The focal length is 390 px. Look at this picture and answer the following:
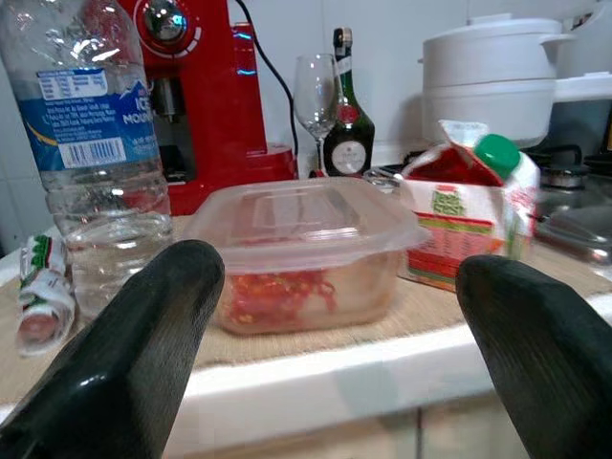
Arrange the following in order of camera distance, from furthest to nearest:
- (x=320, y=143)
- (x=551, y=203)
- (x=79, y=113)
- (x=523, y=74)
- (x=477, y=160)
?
(x=320, y=143) → (x=523, y=74) → (x=551, y=203) → (x=477, y=160) → (x=79, y=113)

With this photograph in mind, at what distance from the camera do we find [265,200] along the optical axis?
0.332 m

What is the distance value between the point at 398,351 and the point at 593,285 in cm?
14.6

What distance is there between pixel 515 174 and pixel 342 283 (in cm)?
12.7

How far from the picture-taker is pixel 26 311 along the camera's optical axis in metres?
0.218

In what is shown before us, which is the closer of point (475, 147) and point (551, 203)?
point (475, 147)

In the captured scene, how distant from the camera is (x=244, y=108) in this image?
1.696 ft

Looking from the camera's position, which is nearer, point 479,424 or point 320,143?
point 479,424

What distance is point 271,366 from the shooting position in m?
0.197

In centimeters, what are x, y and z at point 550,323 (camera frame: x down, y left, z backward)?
(1.6, -4.1, -6.7)

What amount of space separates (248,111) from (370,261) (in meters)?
0.380

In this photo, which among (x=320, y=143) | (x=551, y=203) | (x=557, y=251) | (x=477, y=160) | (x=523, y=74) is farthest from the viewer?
(x=320, y=143)

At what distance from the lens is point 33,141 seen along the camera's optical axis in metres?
0.188

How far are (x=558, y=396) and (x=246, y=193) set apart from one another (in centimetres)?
29.8

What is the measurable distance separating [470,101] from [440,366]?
1.499 feet

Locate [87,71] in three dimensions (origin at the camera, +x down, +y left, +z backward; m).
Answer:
(-0.075, 0.103, -0.181)

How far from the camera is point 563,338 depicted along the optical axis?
2.50 inches

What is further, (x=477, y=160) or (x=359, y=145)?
(x=359, y=145)

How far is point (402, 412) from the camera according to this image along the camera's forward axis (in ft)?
0.744

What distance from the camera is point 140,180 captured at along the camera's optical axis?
0.212 meters

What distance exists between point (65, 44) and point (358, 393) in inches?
8.61

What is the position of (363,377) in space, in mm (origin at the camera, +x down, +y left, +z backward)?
(74, -28, -199)

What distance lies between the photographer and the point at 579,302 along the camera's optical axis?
2.69 inches
